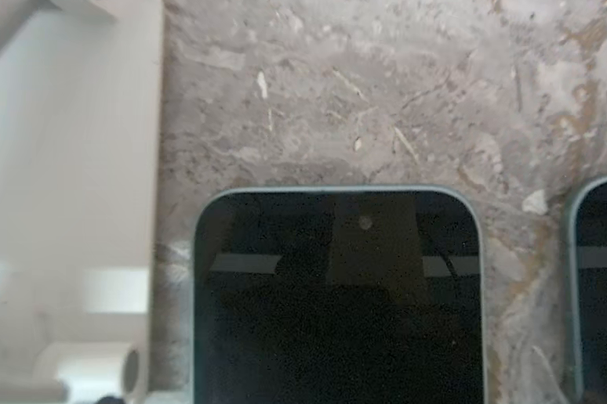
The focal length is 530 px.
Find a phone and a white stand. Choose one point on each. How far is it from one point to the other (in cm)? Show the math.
Phone: at (335, 299), depth ≈ 12.9 cm
White stand: at (29, 185), depth ≈ 14.3 cm
Offset in the image plane ≈ 8.6 cm
Depth offset = 14.3 - 12.9 = 1.4 cm
Distance = √(offset in the image plane² + depth offset²) = √(8.6² + 1.4²) = 8.7 cm
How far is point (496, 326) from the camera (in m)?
0.134
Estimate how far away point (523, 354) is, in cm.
13.3
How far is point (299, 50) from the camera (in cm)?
14.2
